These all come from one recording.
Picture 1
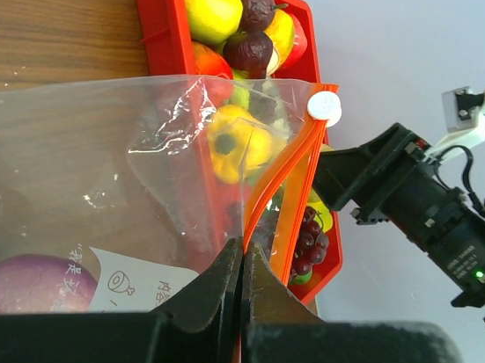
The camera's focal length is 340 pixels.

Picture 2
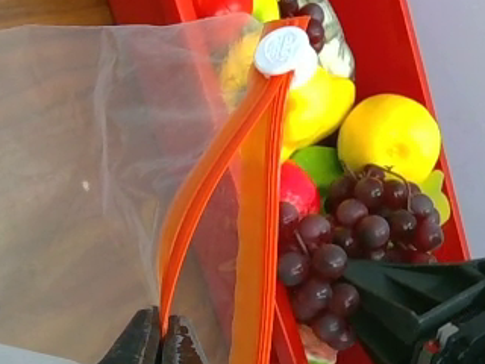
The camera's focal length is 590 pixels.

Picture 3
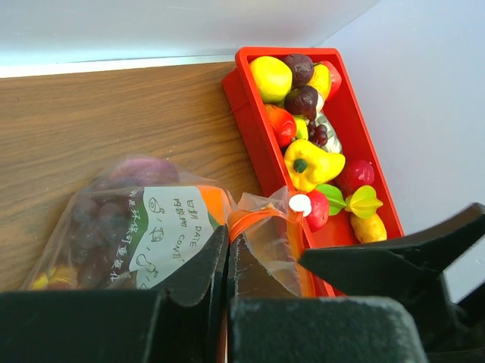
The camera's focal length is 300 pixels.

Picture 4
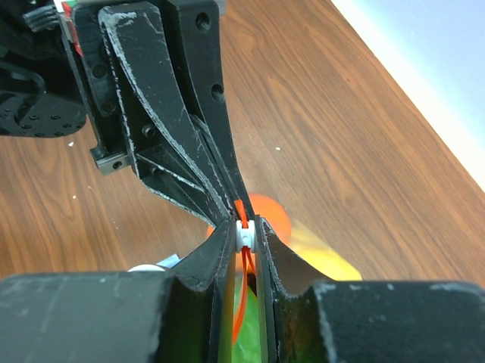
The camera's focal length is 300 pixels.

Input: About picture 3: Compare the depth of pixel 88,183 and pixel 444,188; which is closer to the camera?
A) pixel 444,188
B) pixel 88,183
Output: B
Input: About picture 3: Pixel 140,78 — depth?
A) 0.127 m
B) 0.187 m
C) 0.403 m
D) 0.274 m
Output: C
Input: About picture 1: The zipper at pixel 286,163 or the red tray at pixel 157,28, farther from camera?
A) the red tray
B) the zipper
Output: A
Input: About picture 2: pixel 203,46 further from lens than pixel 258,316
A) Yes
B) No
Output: A
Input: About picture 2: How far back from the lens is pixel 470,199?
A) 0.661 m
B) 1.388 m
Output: A
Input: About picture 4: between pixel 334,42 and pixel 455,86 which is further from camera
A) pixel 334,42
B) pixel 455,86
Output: A
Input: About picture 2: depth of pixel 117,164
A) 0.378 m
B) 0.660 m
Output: A
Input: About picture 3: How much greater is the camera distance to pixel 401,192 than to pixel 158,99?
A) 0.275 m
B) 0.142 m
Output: A
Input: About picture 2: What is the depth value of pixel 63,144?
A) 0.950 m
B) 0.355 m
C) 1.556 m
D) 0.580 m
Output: B
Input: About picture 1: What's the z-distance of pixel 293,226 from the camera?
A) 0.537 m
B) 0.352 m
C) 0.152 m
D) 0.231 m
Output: C
